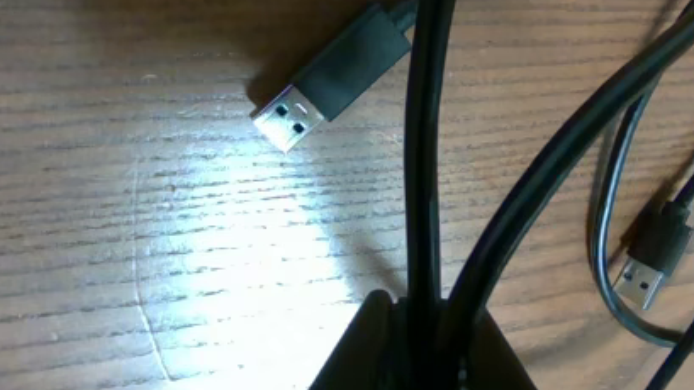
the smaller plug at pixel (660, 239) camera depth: 18 cm
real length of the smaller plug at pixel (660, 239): 4 cm
